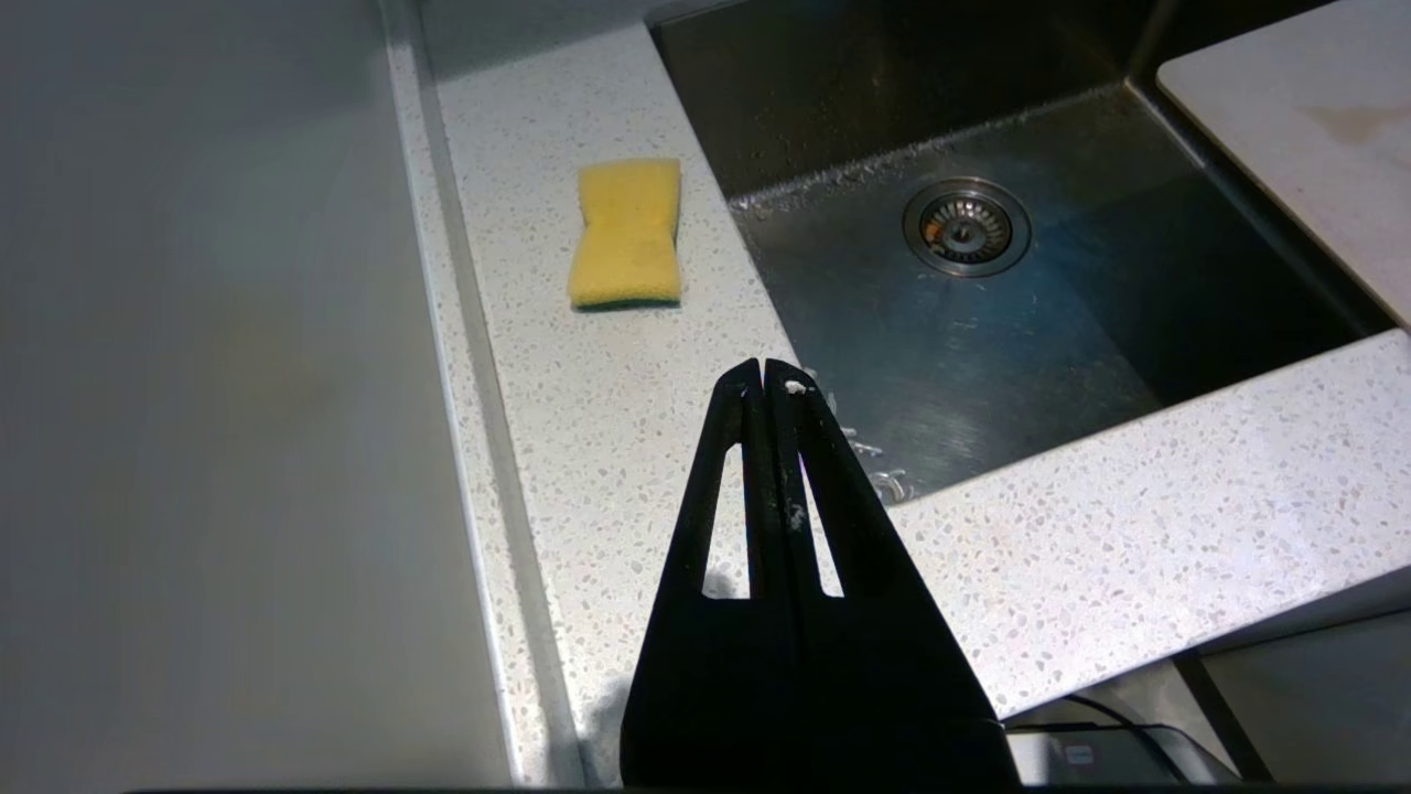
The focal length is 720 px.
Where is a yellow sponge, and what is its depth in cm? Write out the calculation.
Location: (629, 189)
Opposite edges: (584, 233), (675, 233)
Apparent span = 675 − 584 = 91 px
Physical span ≈ 5.2 cm
Distance from the camera = focal length × physical span / apparent span = 720 × 5.2 / 91 = 41.1 cm
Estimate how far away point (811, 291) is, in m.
0.61
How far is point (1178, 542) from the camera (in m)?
0.32
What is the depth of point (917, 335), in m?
0.58
